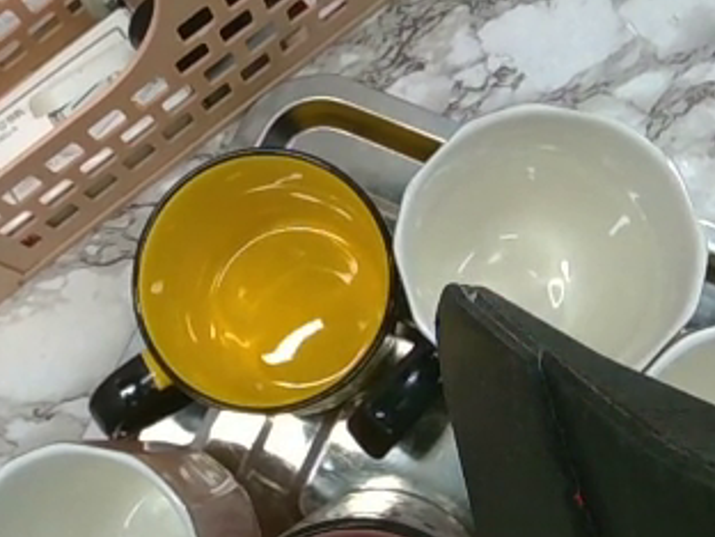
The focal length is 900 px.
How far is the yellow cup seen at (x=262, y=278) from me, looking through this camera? 378 millimeters.
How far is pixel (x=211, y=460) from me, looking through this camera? 336 millimeters.
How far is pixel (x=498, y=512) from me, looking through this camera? 128 millimeters.
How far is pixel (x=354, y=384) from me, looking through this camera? 304 millimeters.
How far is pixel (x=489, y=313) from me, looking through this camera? 133 millimeters.
